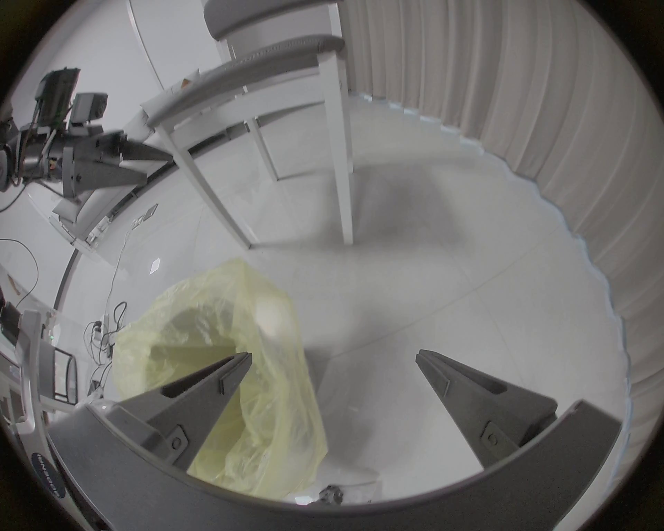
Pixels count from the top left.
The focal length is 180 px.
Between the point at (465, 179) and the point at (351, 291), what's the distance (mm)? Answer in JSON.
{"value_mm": 646}

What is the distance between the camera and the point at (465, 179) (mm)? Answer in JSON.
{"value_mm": 569}

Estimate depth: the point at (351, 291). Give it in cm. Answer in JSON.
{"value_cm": 42.0}

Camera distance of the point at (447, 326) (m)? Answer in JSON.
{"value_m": 0.337}

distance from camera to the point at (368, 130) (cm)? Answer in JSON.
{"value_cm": 91.4}

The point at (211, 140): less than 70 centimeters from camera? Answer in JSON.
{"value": false}

